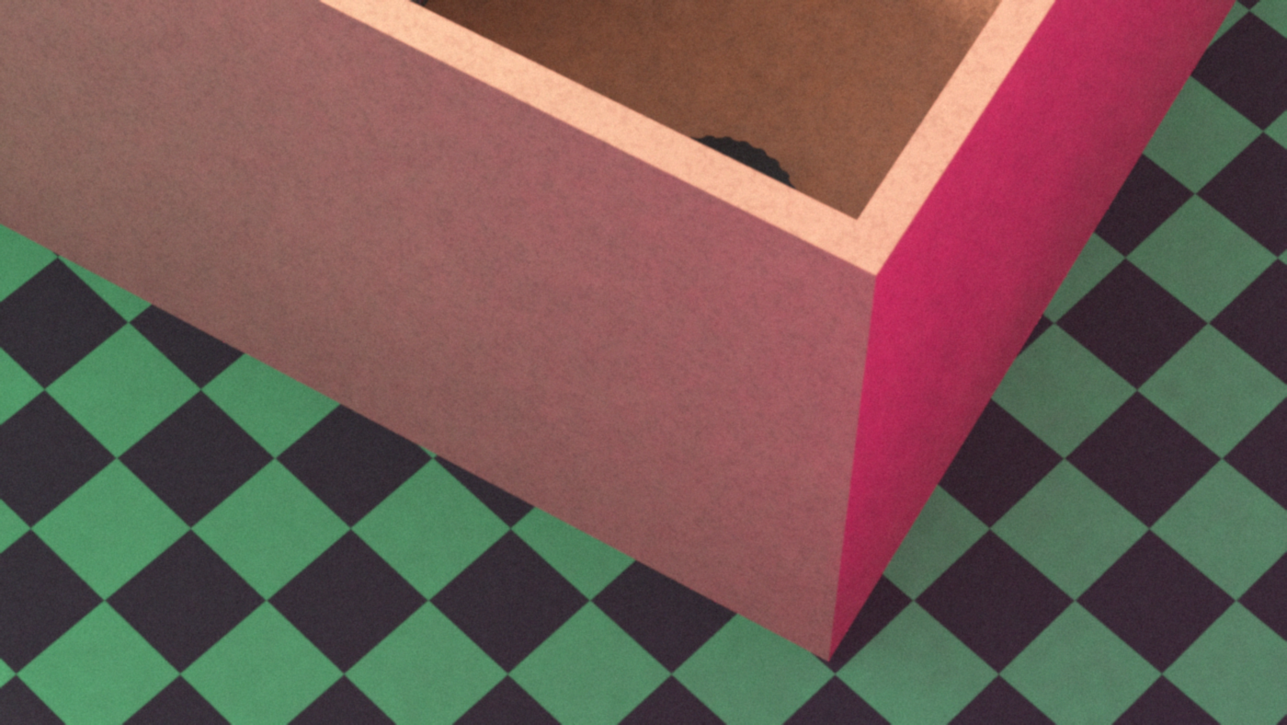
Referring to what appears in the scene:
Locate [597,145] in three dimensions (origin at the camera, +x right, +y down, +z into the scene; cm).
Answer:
(-0.9, -4.2, 65.5)

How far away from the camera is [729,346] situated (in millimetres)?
690

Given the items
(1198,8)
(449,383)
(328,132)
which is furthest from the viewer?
(1198,8)

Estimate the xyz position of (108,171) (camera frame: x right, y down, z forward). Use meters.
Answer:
(-0.124, -0.044, 0.785)

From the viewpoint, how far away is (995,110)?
2.187 ft

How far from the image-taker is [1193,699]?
780mm

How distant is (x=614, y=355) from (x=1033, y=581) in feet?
0.44

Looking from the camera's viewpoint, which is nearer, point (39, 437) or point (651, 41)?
point (39, 437)

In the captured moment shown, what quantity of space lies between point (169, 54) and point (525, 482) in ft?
0.46

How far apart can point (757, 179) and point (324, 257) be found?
145 mm

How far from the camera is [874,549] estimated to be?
2.531 feet

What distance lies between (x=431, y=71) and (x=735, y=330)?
8.1 cm

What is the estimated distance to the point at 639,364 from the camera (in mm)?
718

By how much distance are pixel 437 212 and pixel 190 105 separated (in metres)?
0.06

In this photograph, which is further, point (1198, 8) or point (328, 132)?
point (1198, 8)

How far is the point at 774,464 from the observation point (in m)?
0.72

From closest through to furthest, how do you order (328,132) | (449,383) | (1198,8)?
1. (328,132)
2. (449,383)
3. (1198,8)

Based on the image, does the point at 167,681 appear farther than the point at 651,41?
No

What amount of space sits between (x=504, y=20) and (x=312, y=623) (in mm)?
176

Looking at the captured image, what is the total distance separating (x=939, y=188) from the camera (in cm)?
65.3

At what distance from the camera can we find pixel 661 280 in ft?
2.24

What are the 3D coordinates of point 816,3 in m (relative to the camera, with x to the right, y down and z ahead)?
(0.045, -0.093, 0.875)

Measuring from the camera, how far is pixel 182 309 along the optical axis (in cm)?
82.5
